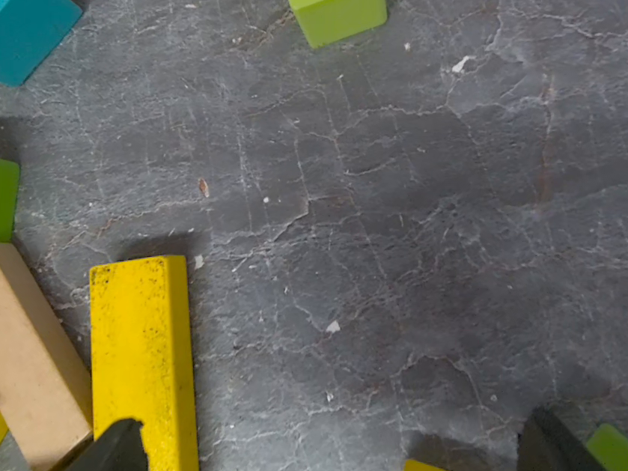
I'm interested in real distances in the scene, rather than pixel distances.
The spot at (310, 88) and the spot at (90, 177) are 0.092 metres apart.
Along the optical axis, the spot at (113, 1) lies beyond the spot at (461, 469) by 0.033 metres.
A straight line from the spot at (113, 1) to the long yellow bar at pixel (143, 398) would be 0.143 metres long.
From where the picture was taken, the long yellow bar at pixel (143, 398) is about 0.171 metres away.
